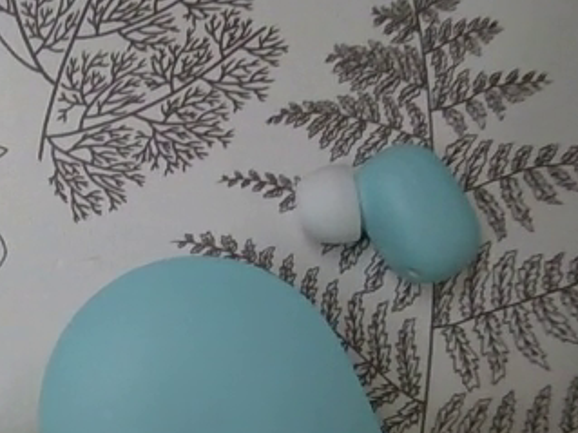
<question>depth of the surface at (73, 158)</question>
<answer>It's roughly 4.4 in from the lens.</answer>
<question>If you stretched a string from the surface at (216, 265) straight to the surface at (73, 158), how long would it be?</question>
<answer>They're about 1.7 in apart.</answer>
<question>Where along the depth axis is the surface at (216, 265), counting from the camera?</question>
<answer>The depth is 3.2 in.</answer>
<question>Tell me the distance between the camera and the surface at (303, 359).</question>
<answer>Roughly 3.1 in from the viewpoint.</answer>
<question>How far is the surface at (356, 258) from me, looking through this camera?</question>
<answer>Looks like 4.6 in.</answer>
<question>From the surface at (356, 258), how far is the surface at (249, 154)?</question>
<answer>I get 0.9 in.</answer>
